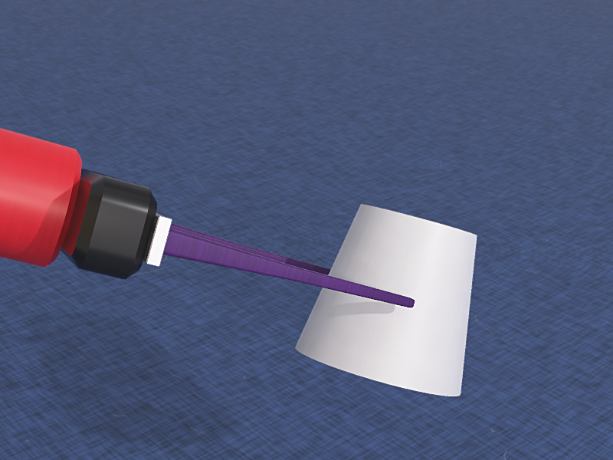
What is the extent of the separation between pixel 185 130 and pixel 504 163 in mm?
365

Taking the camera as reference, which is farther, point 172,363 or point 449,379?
point 172,363

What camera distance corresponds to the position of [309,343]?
51.5 cm

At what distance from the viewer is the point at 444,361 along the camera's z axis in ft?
1.654

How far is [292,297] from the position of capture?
86.4 centimetres

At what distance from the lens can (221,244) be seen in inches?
17.60

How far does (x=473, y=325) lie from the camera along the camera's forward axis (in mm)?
835

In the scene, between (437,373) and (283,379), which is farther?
(283,379)

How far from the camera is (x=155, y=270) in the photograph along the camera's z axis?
0.896 meters

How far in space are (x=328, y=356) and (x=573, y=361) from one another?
35.0cm

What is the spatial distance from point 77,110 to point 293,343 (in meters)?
0.582

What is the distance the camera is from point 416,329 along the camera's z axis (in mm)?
497

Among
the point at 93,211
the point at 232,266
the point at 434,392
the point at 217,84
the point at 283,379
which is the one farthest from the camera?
the point at 217,84

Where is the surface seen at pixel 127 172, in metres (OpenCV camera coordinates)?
(-0.186, -0.060, 1.091)

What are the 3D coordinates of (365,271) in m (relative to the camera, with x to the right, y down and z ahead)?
(0.029, 0.020, 0.506)

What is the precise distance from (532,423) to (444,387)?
23.7 cm

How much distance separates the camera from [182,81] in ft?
4.534
